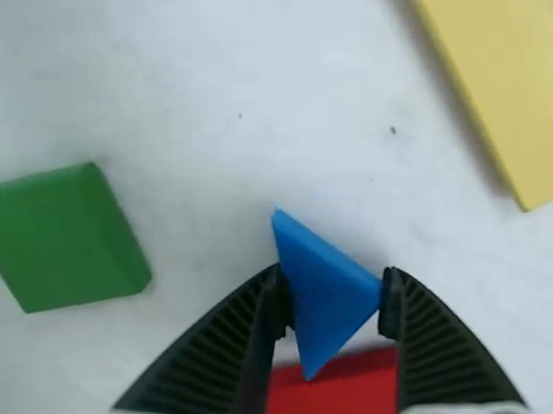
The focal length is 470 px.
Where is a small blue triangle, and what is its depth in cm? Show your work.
Location: (325, 289)
Edges: (290, 295), (376, 276)
Size in pixels = √((376 − 290)² + (295 − 276)²) = 88 px
Real size ≈ 2.3 cm
Distance from the camera = focal length × real size ÷ size in pixels = 470 × 2.3 ÷ 88 = 12.3 cm
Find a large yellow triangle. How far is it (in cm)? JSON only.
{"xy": [543, 70], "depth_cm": 9.5}
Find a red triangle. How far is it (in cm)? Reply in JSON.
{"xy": [336, 407], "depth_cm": 13.7}
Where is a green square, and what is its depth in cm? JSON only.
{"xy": [66, 238], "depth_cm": 11.4}
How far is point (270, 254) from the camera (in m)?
0.12
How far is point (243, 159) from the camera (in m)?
0.11
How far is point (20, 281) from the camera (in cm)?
12.1
